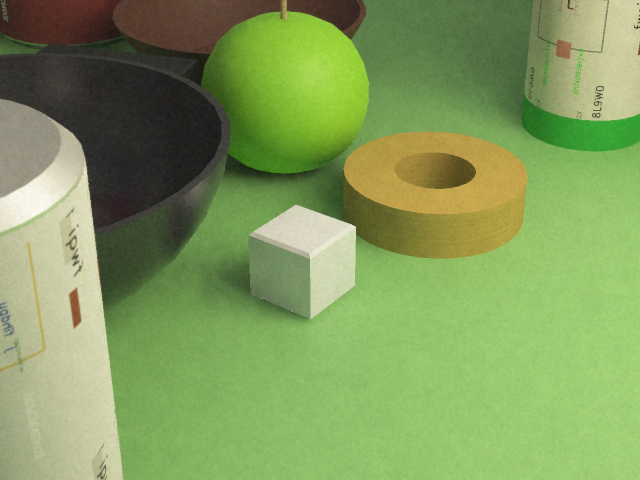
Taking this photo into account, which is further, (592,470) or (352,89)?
(352,89)

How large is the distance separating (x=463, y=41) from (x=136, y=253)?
13.12 inches

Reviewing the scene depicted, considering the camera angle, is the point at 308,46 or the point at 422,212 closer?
the point at 422,212

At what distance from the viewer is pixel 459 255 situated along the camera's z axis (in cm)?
41.5

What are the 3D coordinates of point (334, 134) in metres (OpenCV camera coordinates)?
(0.006, -0.043, 0.448)

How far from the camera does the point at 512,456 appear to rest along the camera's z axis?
1.049 feet

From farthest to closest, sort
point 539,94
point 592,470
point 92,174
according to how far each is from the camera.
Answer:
1. point 539,94
2. point 92,174
3. point 592,470

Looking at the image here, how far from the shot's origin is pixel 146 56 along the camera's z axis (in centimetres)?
46.8

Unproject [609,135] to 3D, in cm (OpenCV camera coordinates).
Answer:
(12.8, -4.6, 49.1)

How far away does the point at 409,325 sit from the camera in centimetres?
37.7

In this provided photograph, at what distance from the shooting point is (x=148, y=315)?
38.2 centimetres

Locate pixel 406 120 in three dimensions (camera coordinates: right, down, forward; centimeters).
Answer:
(4.1, -5.6, 52.3)

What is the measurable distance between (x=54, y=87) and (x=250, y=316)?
0.134m

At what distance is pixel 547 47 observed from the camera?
48.3 cm

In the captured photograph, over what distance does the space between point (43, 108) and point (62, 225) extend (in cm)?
24.9

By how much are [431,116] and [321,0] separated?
0.113m

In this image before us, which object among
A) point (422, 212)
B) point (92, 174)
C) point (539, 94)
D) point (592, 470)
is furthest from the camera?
point (539, 94)

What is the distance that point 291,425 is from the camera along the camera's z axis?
0.332 m

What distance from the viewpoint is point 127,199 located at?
42.8 centimetres

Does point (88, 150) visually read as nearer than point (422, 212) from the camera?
No

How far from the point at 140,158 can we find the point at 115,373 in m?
0.108

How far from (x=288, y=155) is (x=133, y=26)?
6.47 inches

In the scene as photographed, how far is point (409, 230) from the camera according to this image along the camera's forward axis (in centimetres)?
41.1
